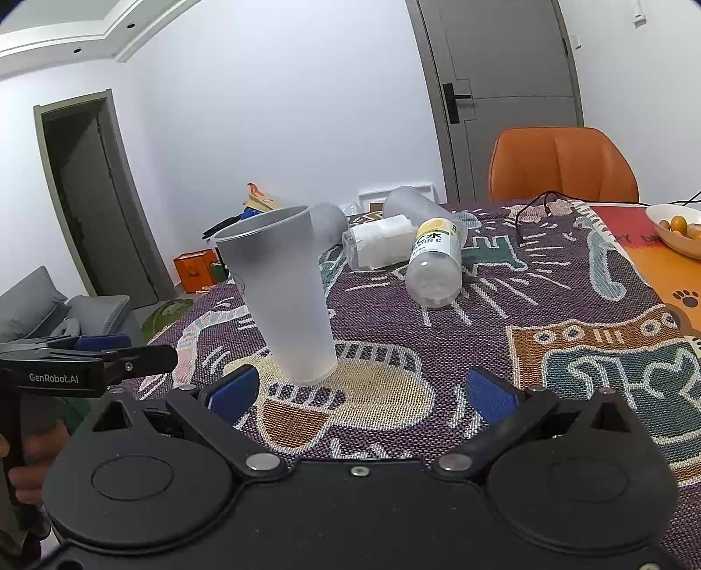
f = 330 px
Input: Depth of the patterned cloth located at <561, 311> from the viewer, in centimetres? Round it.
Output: 28
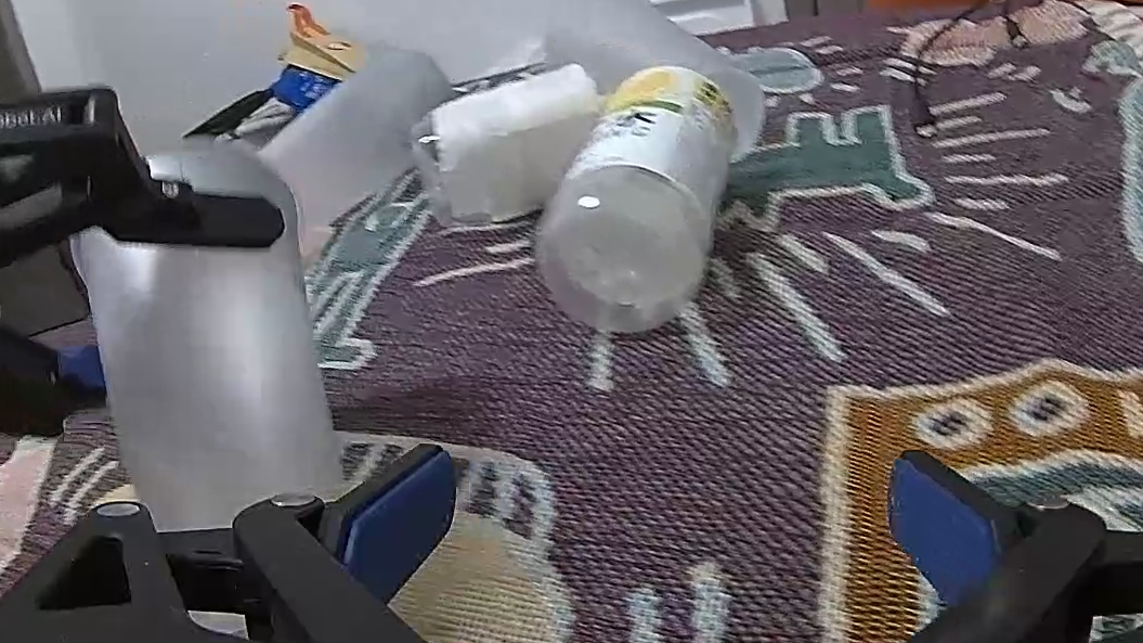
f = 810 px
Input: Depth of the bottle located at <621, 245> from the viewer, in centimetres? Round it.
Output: 28
